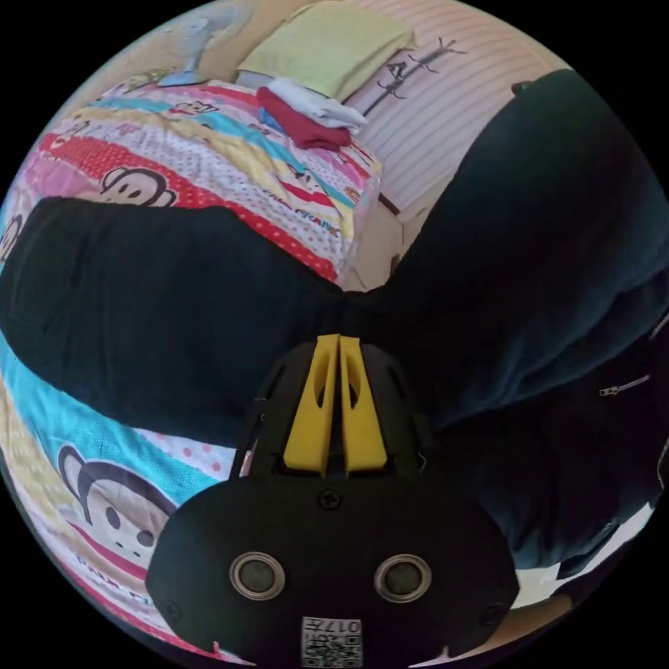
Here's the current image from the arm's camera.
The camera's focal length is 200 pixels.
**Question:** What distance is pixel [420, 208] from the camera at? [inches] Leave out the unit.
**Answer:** 85.3

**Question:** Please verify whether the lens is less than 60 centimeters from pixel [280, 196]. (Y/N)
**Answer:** Y

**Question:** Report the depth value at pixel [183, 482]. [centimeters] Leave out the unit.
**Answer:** 13.3

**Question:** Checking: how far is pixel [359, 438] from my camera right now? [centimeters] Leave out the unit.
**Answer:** 6.7

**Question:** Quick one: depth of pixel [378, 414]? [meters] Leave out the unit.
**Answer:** 0.076

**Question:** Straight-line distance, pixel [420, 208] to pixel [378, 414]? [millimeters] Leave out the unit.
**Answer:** 2876

